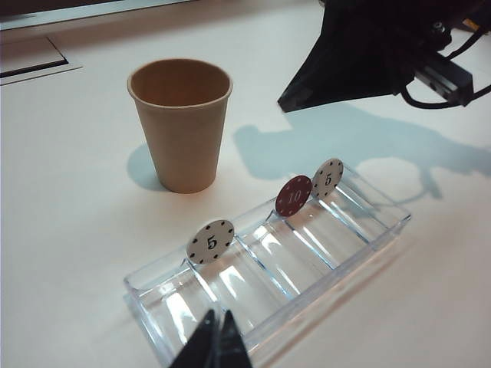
Prompt: how far is the paper cup away from the gripper tips
Tell me briefly.
Response: 17.6 centimeters from the fingertips.

